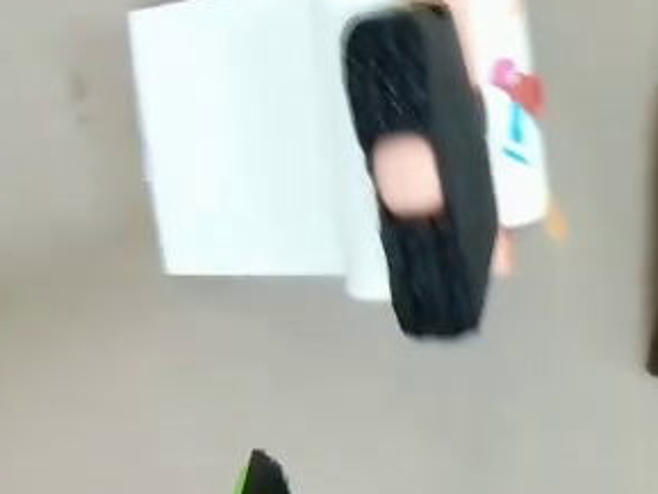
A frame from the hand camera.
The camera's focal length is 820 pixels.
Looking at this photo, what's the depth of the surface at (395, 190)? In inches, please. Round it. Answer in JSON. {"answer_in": 8}
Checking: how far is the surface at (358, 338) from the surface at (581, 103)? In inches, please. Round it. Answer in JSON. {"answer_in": 6}
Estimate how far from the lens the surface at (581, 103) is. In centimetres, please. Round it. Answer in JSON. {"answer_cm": 40}
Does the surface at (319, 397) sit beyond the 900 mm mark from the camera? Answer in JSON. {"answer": false}
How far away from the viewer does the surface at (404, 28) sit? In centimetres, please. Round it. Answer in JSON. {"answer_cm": 18}
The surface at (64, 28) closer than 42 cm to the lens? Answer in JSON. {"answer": true}
